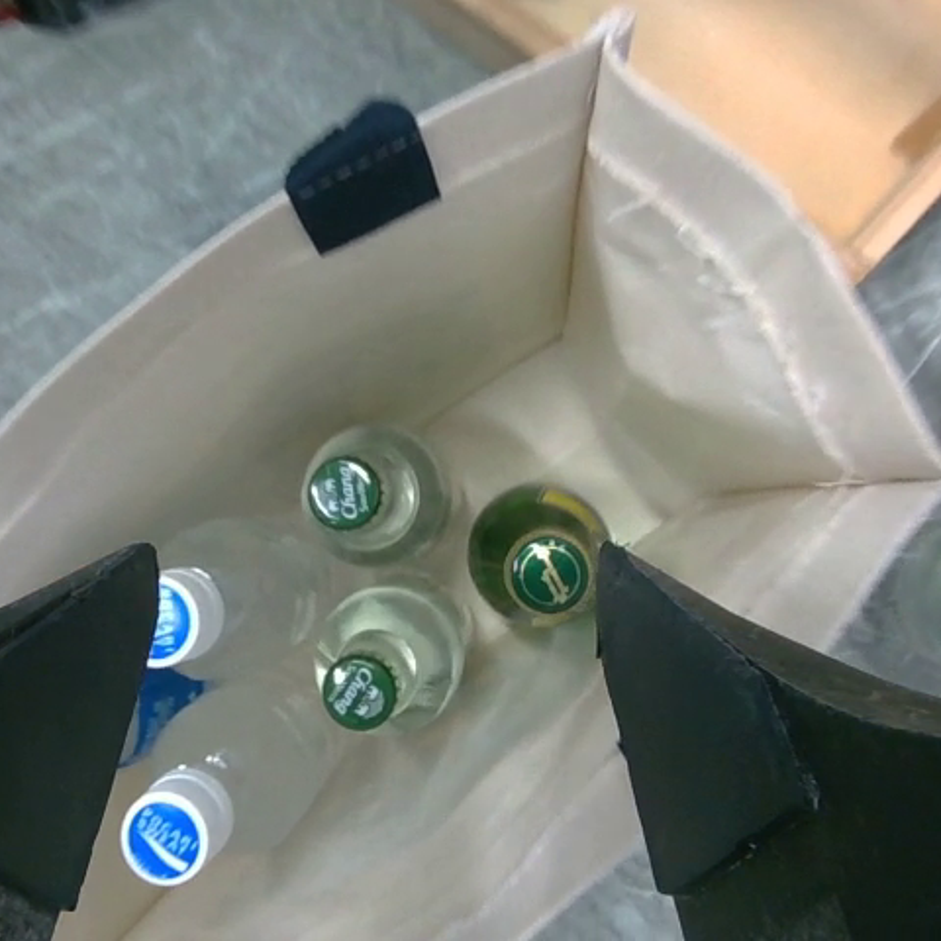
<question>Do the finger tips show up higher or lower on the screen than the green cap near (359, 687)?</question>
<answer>Higher.</answer>
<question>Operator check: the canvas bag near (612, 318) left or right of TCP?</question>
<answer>Right.</answer>
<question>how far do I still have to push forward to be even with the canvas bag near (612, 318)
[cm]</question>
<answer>13.3 centimetres.</answer>
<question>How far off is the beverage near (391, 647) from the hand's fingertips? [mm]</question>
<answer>154 millimetres.</answer>
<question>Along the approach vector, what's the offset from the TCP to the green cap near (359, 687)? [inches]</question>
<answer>1.3 inches.</answer>
